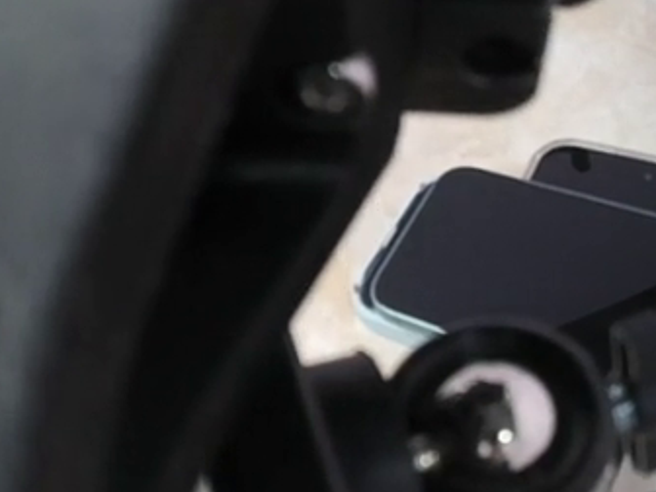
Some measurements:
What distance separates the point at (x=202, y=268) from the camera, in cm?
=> 8.0 cm from the camera.
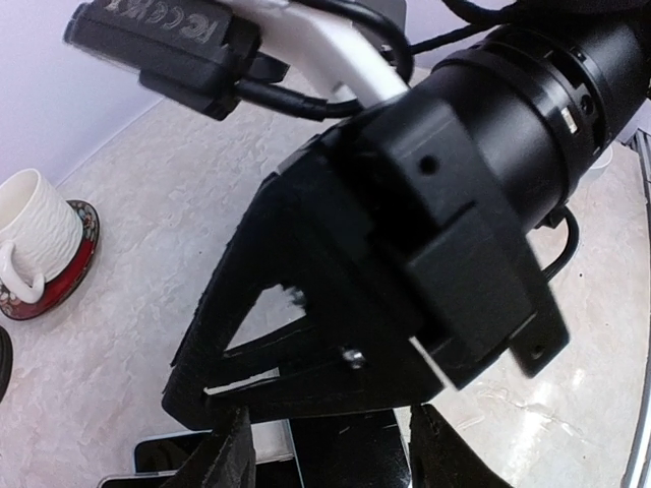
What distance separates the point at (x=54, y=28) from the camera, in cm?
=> 31.8 cm from the camera.
